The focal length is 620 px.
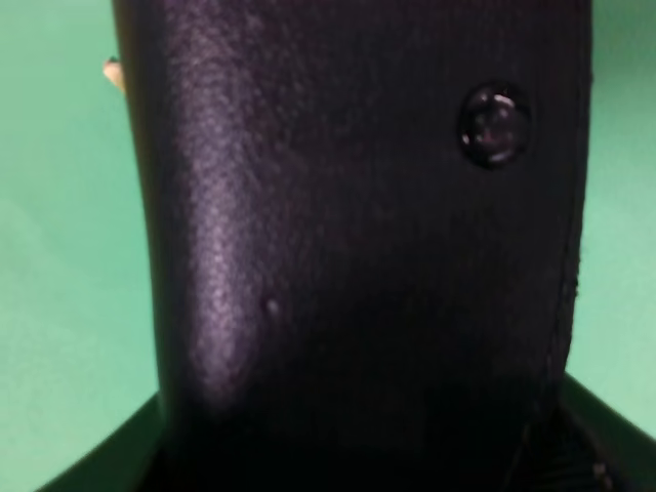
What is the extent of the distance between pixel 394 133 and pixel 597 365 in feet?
0.62

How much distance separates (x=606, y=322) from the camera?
8.69 inches

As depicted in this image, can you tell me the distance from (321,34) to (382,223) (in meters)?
0.02

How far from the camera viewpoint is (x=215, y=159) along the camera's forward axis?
0.06 meters

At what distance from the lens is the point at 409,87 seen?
0.06m

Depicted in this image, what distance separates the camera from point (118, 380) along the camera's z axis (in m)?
0.26

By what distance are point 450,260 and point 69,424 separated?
24.3 cm

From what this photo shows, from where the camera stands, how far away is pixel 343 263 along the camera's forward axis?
0.07 meters

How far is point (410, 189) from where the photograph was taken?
65 mm

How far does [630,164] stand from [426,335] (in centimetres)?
17.5

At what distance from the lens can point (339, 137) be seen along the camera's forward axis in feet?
0.21

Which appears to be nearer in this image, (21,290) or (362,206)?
(362,206)

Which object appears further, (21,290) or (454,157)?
(21,290)

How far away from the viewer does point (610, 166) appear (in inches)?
8.51

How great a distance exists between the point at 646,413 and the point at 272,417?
0.642ft

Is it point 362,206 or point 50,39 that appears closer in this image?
point 362,206

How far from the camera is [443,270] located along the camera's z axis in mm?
68

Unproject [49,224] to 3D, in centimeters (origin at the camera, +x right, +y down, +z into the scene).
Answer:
(-11.4, -0.7, 25.9)

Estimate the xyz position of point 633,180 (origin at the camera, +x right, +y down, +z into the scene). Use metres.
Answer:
(0.104, -0.021, 0.213)

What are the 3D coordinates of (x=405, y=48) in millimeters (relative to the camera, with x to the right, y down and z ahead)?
(8, -19, 63)
